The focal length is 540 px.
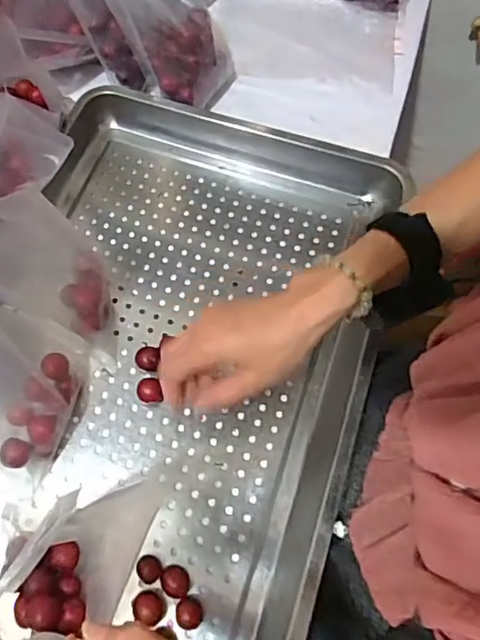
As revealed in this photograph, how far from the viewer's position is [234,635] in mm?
475

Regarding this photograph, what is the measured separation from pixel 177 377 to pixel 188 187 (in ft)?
0.92

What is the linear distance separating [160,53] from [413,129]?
67.7 centimetres

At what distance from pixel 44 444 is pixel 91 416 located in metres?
0.06

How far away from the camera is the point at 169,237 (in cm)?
59.4

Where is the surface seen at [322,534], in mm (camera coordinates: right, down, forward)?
(57, 165, 478)

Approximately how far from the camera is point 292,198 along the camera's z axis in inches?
24.81

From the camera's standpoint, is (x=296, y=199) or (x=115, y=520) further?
(x=296, y=199)

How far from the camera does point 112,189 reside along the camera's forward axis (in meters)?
0.61

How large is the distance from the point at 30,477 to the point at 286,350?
0.28 meters

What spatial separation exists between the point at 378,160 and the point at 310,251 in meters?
0.12

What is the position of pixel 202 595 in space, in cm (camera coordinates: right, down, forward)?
(-3.8, 22.4, 48.5)

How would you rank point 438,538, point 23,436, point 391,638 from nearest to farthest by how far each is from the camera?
point 438,538 < point 391,638 < point 23,436

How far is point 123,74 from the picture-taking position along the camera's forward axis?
2.047 feet

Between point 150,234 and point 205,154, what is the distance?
0.414ft

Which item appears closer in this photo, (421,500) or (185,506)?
(421,500)

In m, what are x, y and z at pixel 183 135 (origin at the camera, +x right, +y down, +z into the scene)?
(-0.071, -0.226, 0.625)

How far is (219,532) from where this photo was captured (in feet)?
1.65

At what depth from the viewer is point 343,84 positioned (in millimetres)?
694

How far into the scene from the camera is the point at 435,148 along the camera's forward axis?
44.73 inches

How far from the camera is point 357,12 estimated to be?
2.434 feet

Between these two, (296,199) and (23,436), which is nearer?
(23,436)

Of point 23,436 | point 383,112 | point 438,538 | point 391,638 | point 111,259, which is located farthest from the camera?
point 383,112
